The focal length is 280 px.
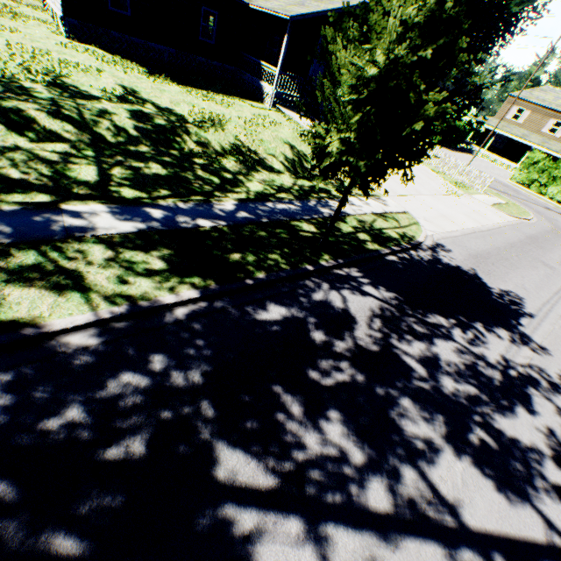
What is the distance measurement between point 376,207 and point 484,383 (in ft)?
25.6

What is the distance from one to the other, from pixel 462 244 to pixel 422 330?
7117 mm

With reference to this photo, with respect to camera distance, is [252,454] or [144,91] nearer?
[252,454]

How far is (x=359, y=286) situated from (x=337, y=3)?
62.0ft

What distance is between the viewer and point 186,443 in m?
3.45

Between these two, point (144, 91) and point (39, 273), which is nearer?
point (39, 273)

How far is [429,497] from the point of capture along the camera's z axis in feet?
12.6

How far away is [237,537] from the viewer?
296cm

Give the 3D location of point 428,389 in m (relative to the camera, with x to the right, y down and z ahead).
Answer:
(2.77, 2.05, 5.26)

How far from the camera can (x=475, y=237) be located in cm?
1291

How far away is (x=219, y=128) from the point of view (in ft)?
37.3

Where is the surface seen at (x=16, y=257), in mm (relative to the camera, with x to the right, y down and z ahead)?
(-4328, -380, 4594)

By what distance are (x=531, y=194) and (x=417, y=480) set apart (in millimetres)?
36411

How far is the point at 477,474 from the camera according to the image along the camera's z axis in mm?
4281

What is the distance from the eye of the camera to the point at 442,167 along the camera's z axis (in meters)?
22.8

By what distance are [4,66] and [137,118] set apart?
13.9 ft

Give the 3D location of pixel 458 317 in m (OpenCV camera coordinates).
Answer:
(4.70, 0.99, 7.43)

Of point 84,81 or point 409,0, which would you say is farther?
point 84,81

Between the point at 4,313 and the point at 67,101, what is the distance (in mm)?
8488

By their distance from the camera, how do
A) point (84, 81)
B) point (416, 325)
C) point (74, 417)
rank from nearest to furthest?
point (74, 417)
point (416, 325)
point (84, 81)

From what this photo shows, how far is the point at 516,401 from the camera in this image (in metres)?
5.73

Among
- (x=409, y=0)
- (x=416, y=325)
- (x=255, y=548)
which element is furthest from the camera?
(x=416, y=325)

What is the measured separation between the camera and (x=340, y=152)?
554 cm
